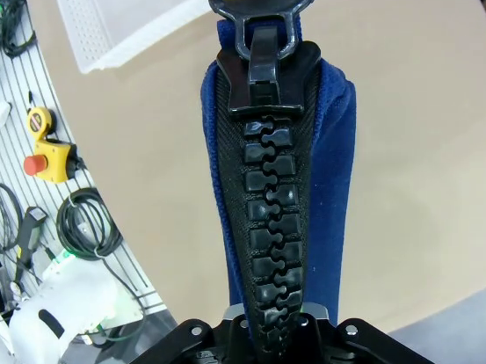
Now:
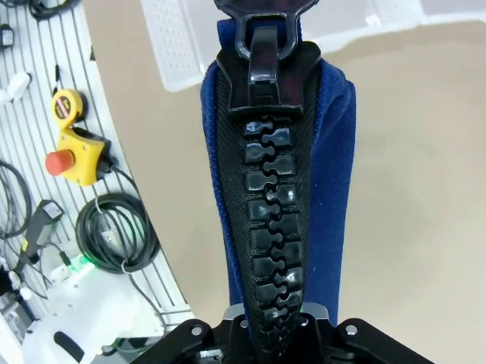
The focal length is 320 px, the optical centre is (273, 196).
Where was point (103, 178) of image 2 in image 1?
[74, 177]
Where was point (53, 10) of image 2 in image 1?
[22, 47]
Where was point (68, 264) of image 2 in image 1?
[53, 258]
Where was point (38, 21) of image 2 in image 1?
[11, 59]
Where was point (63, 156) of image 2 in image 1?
[38, 159]
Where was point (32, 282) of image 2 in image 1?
[29, 288]
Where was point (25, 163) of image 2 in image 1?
[13, 179]
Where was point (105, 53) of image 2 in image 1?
[54, 66]
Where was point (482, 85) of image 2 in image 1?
[347, 14]
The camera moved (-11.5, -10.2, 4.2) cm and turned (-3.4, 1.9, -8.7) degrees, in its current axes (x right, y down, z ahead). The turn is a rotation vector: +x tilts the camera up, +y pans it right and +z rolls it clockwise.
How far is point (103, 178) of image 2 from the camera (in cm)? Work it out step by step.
Same point in image 1: (74, 177)
Lens distortion: too large to triangulate
Depth ≈ 50.0 cm
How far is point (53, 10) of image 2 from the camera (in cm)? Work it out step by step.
Same point in image 1: (22, 47)
Lens distortion: too large to triangulate
Depth ≈ 40.2 cm
